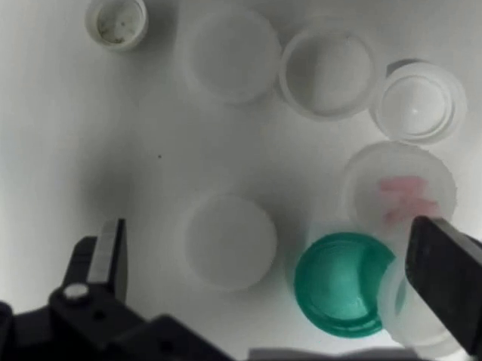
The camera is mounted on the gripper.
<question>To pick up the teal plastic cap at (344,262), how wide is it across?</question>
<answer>It's about 3.1 centimeters across.</answer>
